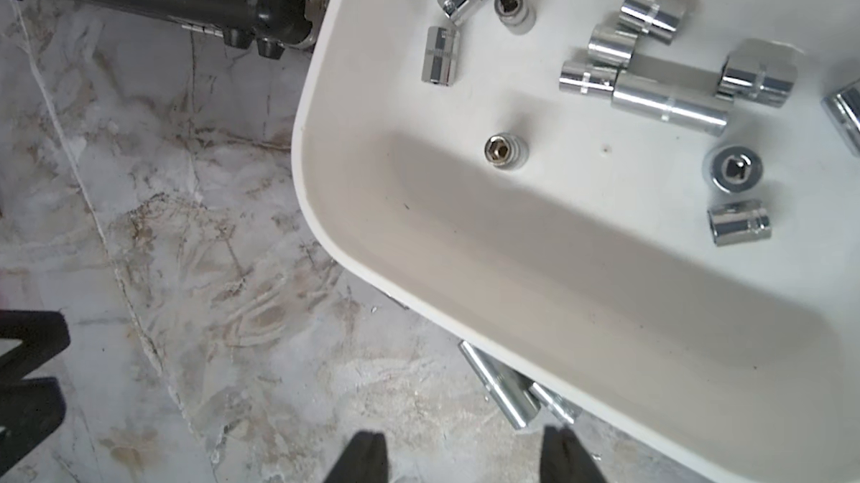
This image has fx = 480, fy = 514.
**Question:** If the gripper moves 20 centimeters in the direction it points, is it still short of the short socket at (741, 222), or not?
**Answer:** No.

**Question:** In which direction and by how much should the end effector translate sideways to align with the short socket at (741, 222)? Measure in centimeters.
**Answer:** Right by 11.3 centimeters.

